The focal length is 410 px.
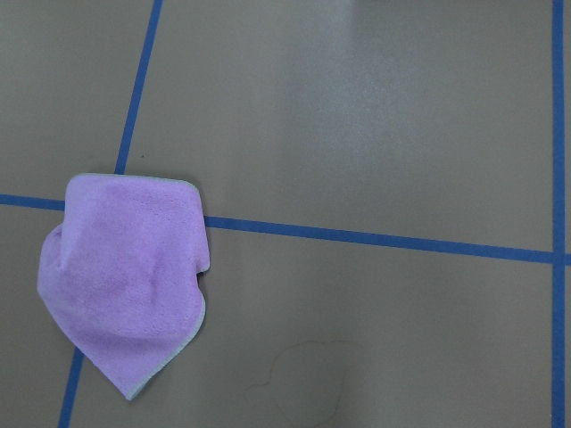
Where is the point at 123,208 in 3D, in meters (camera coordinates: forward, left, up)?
(0.341, 0.135, 0.004)

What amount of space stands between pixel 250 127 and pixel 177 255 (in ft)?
0.458

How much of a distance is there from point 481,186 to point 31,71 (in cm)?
46.3

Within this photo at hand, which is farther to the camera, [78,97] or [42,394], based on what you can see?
[78,97]

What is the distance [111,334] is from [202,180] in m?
0.155

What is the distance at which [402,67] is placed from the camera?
392 millimetres

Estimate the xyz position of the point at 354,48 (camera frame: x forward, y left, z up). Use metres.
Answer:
(0.401, -0.066, 0.160)

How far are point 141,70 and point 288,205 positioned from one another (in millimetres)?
209

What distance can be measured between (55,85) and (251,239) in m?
0.266

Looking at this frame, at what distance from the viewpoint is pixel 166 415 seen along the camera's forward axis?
1.146ft

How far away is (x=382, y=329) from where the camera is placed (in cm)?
34.6

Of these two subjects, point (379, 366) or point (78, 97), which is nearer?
point (379, 366)

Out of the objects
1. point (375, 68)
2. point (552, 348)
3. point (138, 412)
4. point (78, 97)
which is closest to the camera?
point (552, 348)

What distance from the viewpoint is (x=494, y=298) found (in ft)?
1.122

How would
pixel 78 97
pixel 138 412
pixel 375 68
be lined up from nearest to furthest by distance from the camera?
pixel 138 412, pixel 375 68, pixel 78 97

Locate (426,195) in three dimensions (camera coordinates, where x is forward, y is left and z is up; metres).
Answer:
(0.365, -0.124, 0.015)

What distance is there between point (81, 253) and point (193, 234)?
0.088 metres

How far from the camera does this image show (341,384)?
341 millimetres

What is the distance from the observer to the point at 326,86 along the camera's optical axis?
39.6cm

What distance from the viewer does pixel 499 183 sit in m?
0.361

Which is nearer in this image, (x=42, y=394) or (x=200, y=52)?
(x=42, y=394)

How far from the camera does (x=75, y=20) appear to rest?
442 mm

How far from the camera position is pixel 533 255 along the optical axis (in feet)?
1.134
